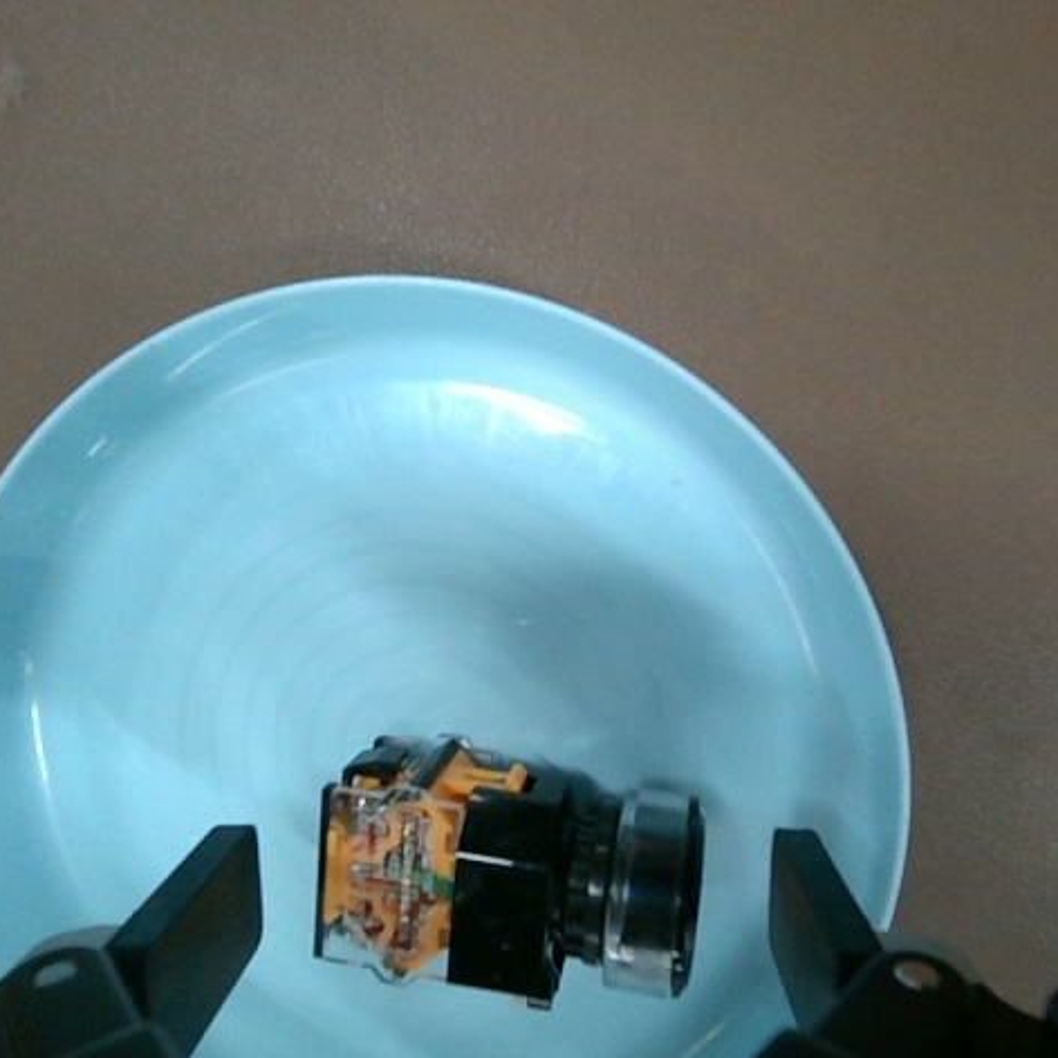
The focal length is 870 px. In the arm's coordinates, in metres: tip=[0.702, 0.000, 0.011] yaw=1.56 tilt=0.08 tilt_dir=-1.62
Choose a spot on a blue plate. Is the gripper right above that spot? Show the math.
Blue plate: at (409, 516)
Spot straight below the gripper: (515, 876)
Gap right in the image ~ -0.020 m
Gap up in the image ~ 0.069 m
Image right, in the arm's axes = (cos(yaw), sin(yaw)) = (cos(1.56), sin(1.56)) = (0.011, 1.000)
Image up, in the arm's axes = (-sin(yaw), cos(yaw)) = (-1.000, 0.011)
Move = gap right * image right + gap up * image up = -0.020 * (0.011, 1.000) + 0.069 * (-1.000, 0.011) = (-0.069, -0.019) m
New position = tip + move = (0.702, 0.000) + (-0.069, -0.019) = (0.633, -0.019) m
Length of the move = sqrt((-0.069)**2 + (-0.019)**2) = 0.072 m
Lined up (within 0.02 m)? 0.072 >= 0.02, so no
